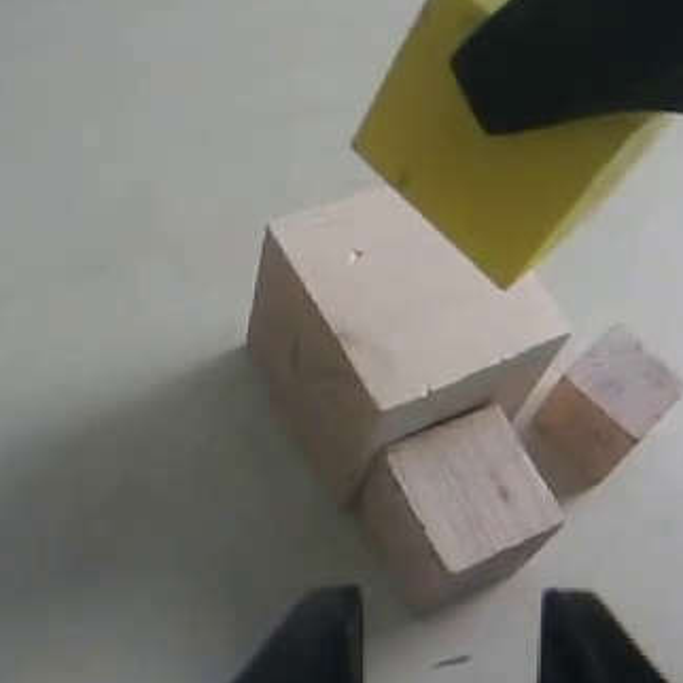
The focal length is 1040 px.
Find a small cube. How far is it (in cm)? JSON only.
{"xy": [459, 508], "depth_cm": 35.8}
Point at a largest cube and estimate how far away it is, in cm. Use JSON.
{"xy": [382, 338], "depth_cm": 34.6}
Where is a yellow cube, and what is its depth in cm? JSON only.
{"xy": [505, 196], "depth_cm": 23.5}
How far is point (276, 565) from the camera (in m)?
0.382
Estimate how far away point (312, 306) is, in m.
0.348
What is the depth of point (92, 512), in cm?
37.4
